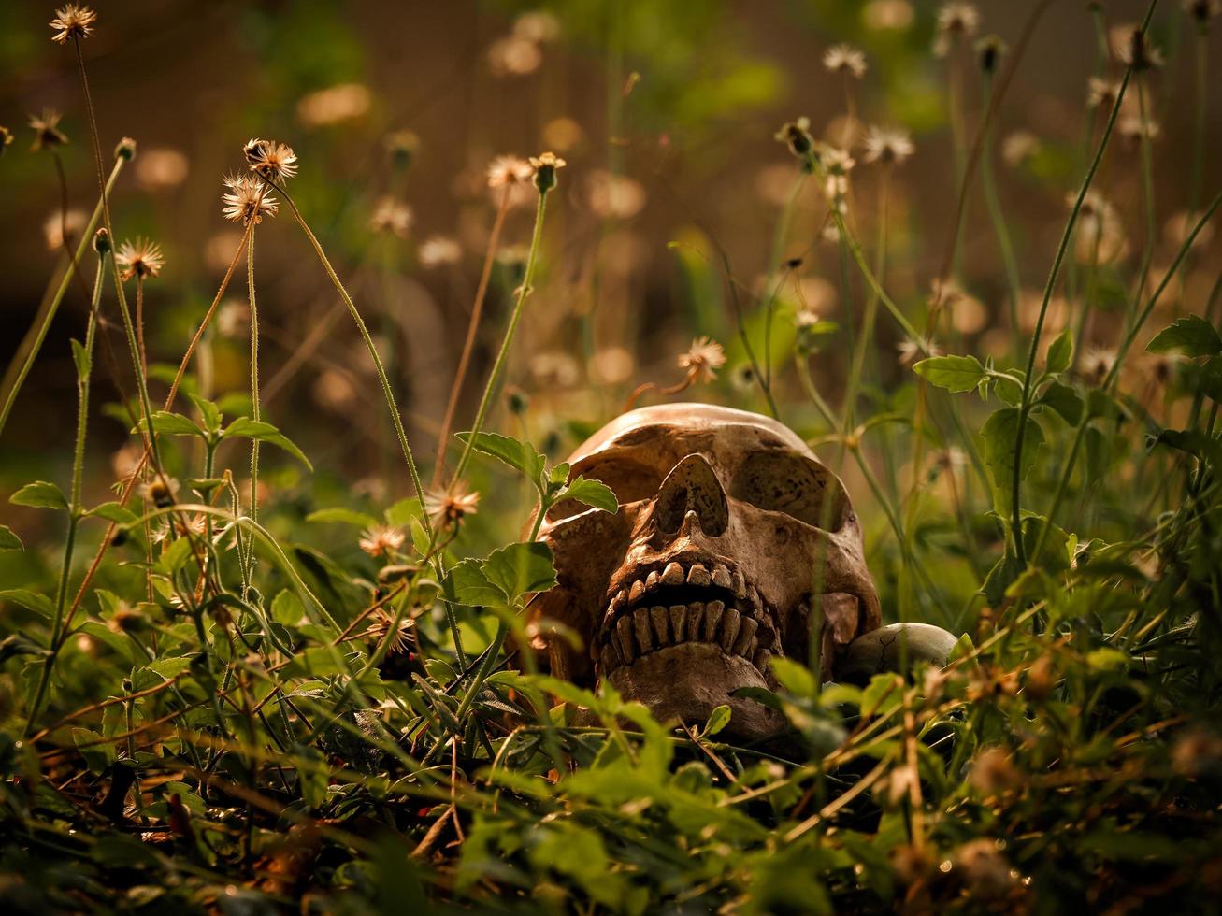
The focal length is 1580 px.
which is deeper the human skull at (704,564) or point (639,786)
The human skull at (704,564)

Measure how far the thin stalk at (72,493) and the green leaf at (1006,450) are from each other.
34.0 cm

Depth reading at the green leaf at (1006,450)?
58.3 cm

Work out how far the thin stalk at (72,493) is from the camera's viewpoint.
56.9 cm

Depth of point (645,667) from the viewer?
58.4 cm

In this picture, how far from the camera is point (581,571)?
63.4 cm

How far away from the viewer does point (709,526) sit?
61.5 cm

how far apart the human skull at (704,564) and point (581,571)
6.6 cm

